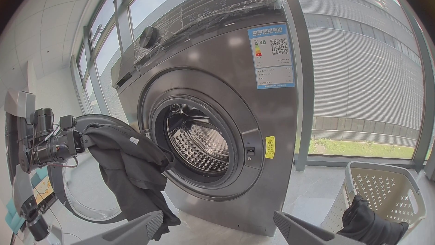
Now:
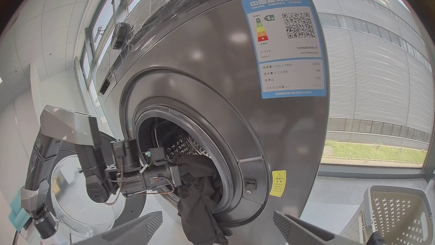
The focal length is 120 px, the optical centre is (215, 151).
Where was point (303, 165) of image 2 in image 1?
[285, 132]
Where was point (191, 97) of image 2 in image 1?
[209, 88]
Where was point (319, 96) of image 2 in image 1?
[290, 87]
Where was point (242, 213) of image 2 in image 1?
[244, 181]
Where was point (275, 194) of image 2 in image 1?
[269, 157]
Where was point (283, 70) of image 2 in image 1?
[269, 72]
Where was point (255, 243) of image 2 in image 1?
[255, 216]
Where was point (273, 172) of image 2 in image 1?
[266, 138]
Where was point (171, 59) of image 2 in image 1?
[197, 62]
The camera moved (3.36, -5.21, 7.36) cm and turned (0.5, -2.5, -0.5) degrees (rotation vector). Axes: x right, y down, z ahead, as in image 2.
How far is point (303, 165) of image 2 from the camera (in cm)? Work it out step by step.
Same point in image 1: (285, 132)
Lens distortion: too large to triangulate
Depth by eye ≈ 13.0 cm
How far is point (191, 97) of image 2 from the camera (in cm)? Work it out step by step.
Same point in image 1: (209, 88)
Lens distortion: too large to triangulate
Depth by eye ≈ 16.2 cm
